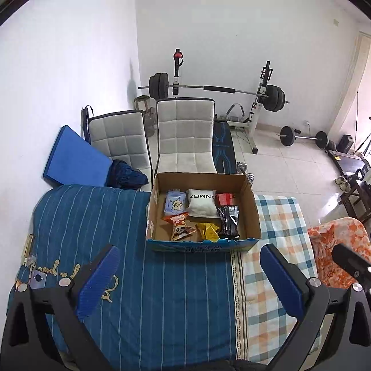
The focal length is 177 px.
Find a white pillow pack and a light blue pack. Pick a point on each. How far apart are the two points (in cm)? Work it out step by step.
White pillow pack: pixel (202, 201), depth ≈ 60.4 cm
Light blue pack: pixel (174, 203), depth ≈ 61.2 cm
Offset across the image ≈ 9.9 cm
Depth offset = 61.2 - 60.4 = 0.8 cm
Straight-line distance = √(offset across the image² + depth offset²) = √(9.9² + 0.8²) = 9.9 cm
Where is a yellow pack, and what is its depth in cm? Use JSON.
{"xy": [208, 230], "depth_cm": 54.4}
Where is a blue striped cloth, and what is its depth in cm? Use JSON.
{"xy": [88, 216], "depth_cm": 58.7}
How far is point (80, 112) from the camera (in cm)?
81.0
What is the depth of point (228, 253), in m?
0.55
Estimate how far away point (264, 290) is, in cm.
47.3
